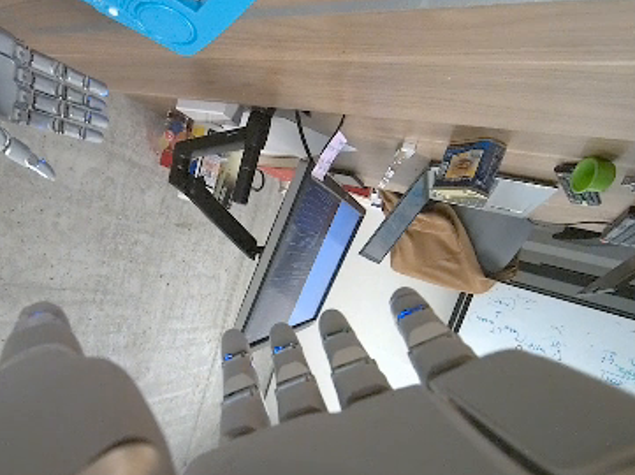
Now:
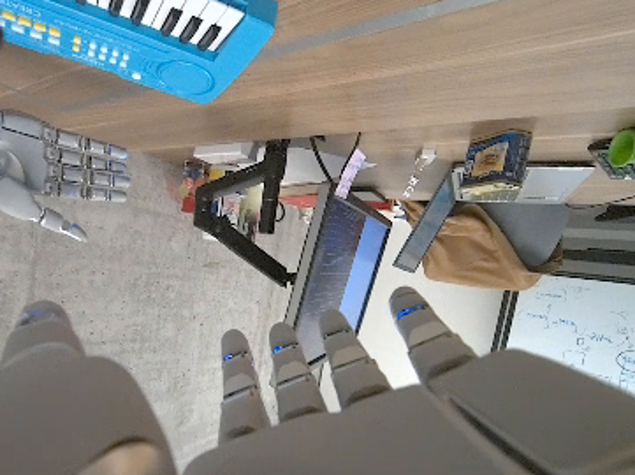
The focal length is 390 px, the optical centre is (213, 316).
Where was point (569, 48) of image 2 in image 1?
[549, 68]
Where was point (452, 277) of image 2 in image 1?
[415, 272]
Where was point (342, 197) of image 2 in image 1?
[318, 179]
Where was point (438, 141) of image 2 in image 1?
[419, 137]
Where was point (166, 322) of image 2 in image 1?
[131, 277]
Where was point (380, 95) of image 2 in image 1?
[367, 81]
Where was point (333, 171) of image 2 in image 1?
[313, 149]
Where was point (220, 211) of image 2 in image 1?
[198, 172]
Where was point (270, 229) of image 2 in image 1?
[244, 198]
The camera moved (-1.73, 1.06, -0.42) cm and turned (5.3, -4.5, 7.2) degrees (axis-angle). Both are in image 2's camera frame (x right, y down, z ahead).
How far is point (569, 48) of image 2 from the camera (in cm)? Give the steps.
Match in image 1: (549, 68)
Lens distortion: small, but non-square pixels can throw off triangulation
Depth by eye ≈ 36.3 cm
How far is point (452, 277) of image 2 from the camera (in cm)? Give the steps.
Match in image 1: (415, 272)
Lens distortion: small
Corrected for the turn = (415, 272) rotated by (-5.3, 4.5, -7.2) degrees = (448, 279)
Shift in x = 448 − 452 = -4 px, too small to triangulate
Depth by eye ≈ 165.9 cm
